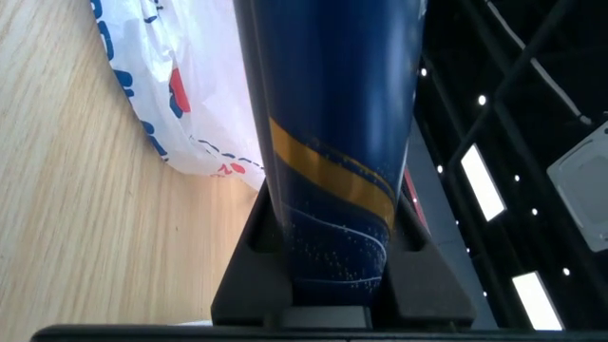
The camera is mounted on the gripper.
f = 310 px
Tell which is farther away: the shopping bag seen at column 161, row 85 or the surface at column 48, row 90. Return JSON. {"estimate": "shopping bag seen at column 161, row 85"}
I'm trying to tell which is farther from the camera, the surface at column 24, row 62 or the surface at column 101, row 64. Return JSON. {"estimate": "surface at column 101, row 64"}
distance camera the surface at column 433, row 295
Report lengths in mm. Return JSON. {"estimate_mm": 68}
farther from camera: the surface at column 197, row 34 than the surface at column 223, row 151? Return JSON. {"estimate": false}
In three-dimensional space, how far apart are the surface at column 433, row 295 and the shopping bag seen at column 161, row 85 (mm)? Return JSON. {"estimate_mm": 140}
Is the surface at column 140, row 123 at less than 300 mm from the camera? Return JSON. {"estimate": true}
